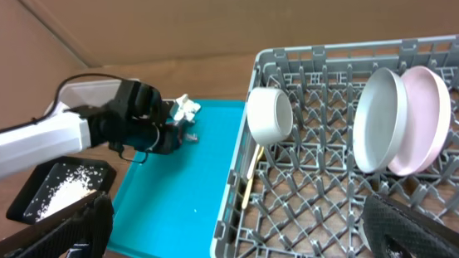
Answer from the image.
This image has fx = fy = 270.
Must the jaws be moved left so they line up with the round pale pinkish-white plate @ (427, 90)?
no

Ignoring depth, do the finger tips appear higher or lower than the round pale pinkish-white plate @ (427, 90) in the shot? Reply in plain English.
The finger tips are lower in the shot.

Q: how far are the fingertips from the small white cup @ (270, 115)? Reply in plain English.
Distance from the claw tips to the small white cup @ (270, 115) is estimated at 38.7 cm.

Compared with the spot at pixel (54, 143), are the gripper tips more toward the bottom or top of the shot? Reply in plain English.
The gripper tips are nearer the bottom of the shot than the spot at pixel (54, 143).

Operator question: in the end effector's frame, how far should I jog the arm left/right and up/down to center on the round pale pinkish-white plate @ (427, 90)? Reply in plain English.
In the gripper frame, pointing the fingers straight at the round pale pinkish-white plate @ (427, 90) calls for a shift of 29.3 cm right and 7.8 cm down.

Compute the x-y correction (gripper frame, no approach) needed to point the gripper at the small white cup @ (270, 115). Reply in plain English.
To line the gripper up with the small white cup @ (270, 115) in its own frame, it should move 5.5 cm right and 14.0 cm down.

